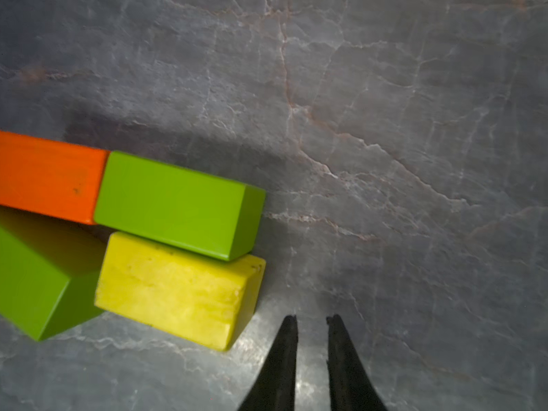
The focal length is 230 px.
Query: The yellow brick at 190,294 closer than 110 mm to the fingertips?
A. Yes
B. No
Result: A
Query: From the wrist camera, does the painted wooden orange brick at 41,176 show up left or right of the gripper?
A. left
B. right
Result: A
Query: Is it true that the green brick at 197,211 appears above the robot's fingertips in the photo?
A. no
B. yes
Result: B
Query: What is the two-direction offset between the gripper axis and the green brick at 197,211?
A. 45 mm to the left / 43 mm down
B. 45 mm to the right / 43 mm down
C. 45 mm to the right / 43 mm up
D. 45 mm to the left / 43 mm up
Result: D
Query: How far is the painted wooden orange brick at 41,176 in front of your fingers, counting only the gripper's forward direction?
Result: 30 mm
